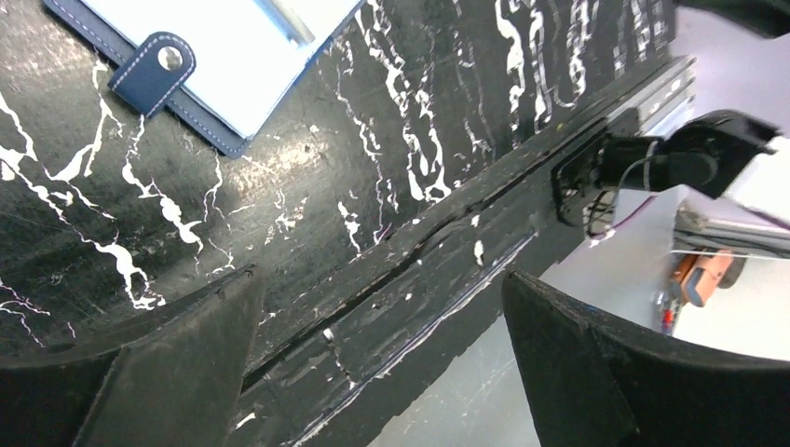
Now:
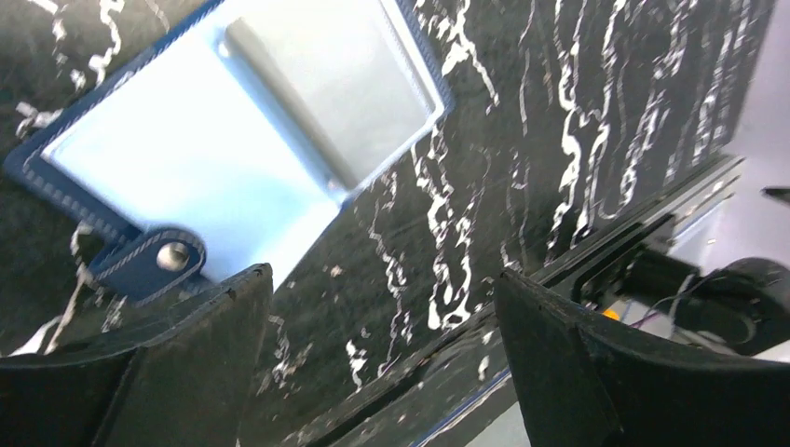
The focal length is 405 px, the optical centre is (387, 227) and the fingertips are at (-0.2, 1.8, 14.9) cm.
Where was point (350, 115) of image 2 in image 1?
out of view
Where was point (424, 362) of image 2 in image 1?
[420, 246]
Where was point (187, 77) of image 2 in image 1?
out of view
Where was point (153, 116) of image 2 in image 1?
out of view
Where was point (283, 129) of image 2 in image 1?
out of view
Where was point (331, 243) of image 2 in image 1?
[304, 102]
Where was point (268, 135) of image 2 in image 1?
out of view
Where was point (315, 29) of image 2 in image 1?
out of view
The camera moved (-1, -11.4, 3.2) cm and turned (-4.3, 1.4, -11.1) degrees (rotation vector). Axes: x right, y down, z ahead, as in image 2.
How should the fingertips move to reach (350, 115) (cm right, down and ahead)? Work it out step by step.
Match in image 1: out of view, so can't triangulate
Depth by eye ≈ 17.7 cm
Right of the camera = (x - centre x) · depth / focal length = (350 - 387) · 17.7 / 405 = -1.6 cm
Down from the camera = (y - centre y) · depth / focal length = (115 - 227) · 17.7 / 405 = -4.9 cm
Offset = (right, down, depth) - fingertips = (-1.6, -4.9, 17.7) - (-0.2, 1.8, 14.9) = (-1.4, -6.7, 2.8) cm
Between the fingers? no
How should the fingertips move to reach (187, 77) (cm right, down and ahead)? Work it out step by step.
Match in image 1: out of view, so can't triangulate
Depth by eye ≈ 13.9 cm
Right of the camera = (x - centre x) · depth / focal length = (187 - 387) · 13.9 / 405 = -6.9 cm
Down from the camera = (y - centre y) · depth / focal length = (77 - 227) · 13.9 / 405 = -5.1 cm
Offset = (right, down, depth) - fingertips = (-6.9, -5.1, 13.9) - (-0.2, 1.8, 14.9) = (-6.7, -6.9, -1.0) cm
Between the fingers? no
